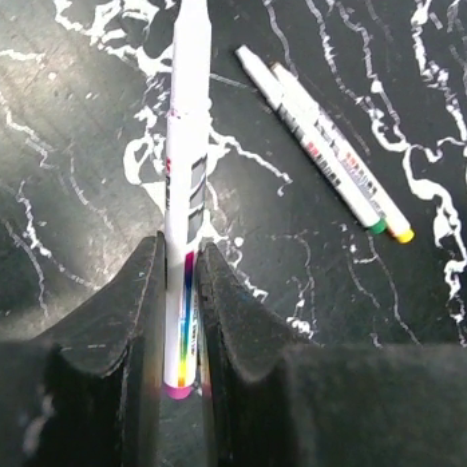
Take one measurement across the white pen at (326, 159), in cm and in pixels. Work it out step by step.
Real size ≈ 12.7 cm
Endpoints: (240, 48), (381, 230)
Size in pixels = √((381 - 240)² + (230 - 48)²) = 230 px
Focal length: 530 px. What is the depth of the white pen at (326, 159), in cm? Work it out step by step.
Distance = focal length × real size / size in pixels = 530 × 12.7 / 230 = 29.3 cm
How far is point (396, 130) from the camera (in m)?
0.306
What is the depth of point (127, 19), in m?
0.242
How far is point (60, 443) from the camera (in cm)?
4.9
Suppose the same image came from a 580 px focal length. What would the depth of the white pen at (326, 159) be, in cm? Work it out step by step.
Distance = focal length × real size / size in pixels = 580 × 12.7 / 230 = 32.0 cm
